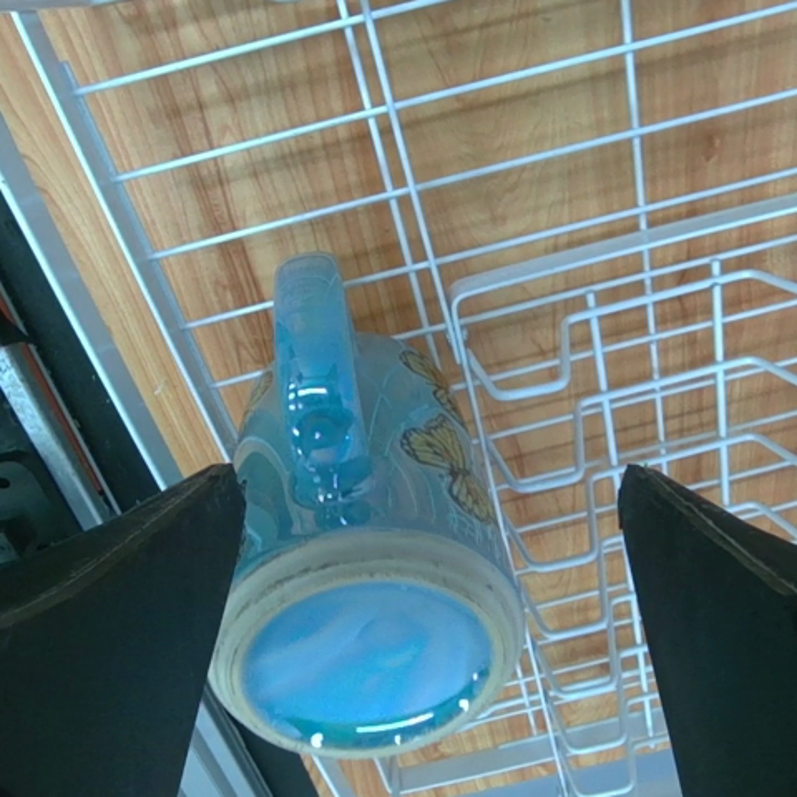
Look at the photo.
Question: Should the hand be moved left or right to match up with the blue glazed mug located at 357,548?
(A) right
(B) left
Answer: (B)

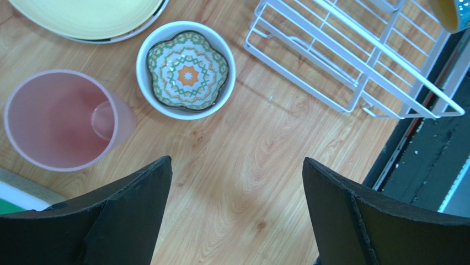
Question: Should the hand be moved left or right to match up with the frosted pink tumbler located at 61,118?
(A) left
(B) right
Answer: (A)

